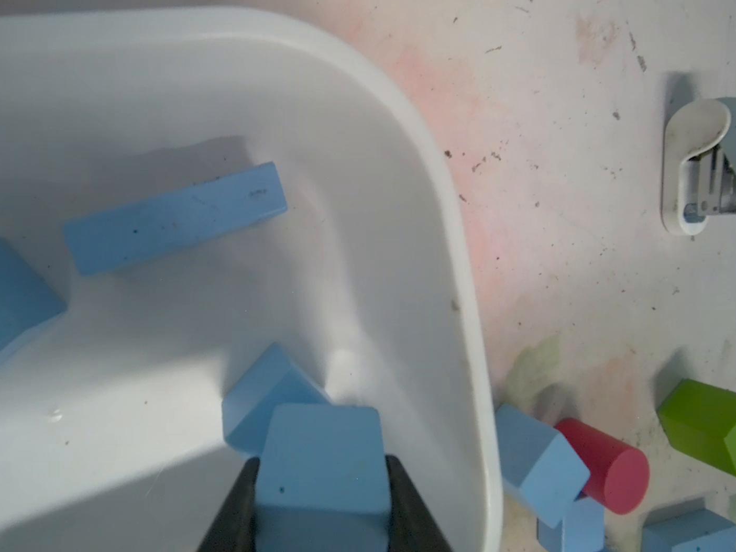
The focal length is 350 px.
<question>If the blue cube near [544, 471] and the large block near [303, 504] were accidentally swapped, on which side of the blue cube near [544, 471] would the large block near [303, 504] then be, right or left?
A: right
B: left</question>
<answer>A</answer>
<question>If x were measured leftward from the right edge, which of the red cylinder near [617, 464] and the image centre would have the higher x, the centre or the object?
A: the object
B: the centre</question>
<answer>B</answer>
<question>To keep the blue cube near [544, 471] in the shot while discarding one half, left or right, which half goes?
A: left
B: right</question>
<answer>A</answer>
<question>If one arm comes in from the left edge of the photo and another from the right, which arm is farther from the red cylinder near [617, 464], left or right?
A: left
B: right</question>
<answer>A</answer>
